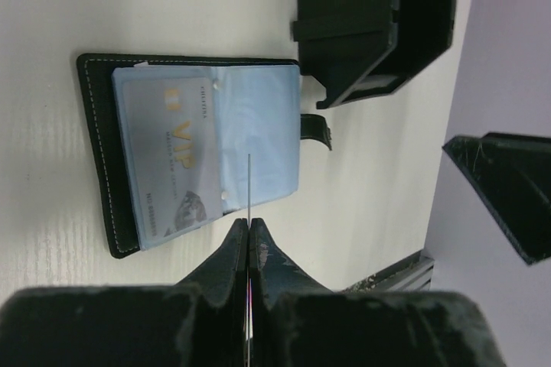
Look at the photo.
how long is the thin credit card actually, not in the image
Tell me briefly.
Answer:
I'd say 86 millimetres.
